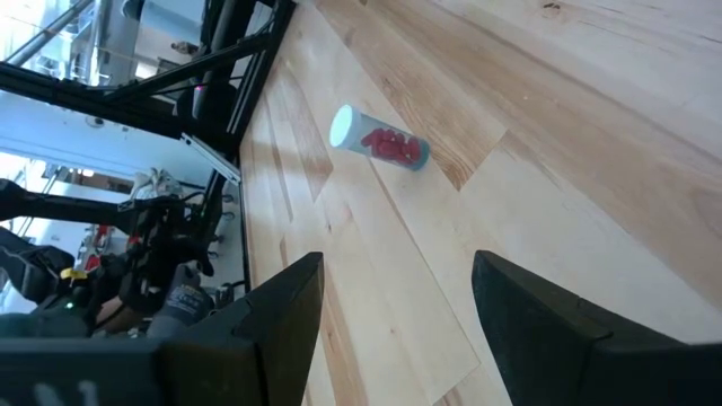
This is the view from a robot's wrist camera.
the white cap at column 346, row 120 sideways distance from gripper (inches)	left: 0.7
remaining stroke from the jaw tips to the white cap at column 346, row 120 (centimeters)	11.5
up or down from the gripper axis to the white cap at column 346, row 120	up
